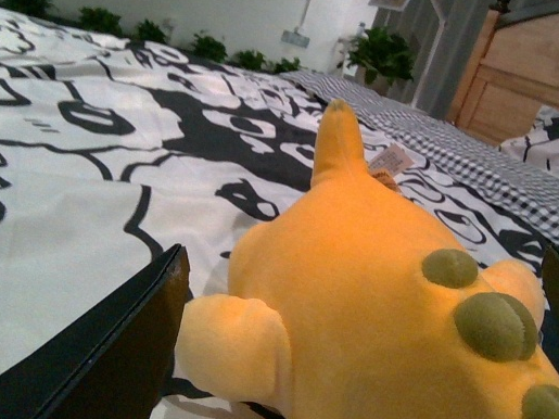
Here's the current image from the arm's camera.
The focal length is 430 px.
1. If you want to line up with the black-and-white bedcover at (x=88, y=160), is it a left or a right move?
It's left for the black-and-white bedcover at (x=88, y=160).
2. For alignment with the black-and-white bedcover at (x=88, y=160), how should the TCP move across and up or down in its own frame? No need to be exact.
It's 23 centimeters left and 13 centimeters down.
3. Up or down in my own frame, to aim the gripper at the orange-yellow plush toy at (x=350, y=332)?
It's down.
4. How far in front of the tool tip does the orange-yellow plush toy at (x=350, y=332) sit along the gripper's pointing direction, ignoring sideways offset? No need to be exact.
Close to 3 centimeters.
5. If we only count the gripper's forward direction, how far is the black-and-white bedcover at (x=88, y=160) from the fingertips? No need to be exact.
28 centimeters forward.
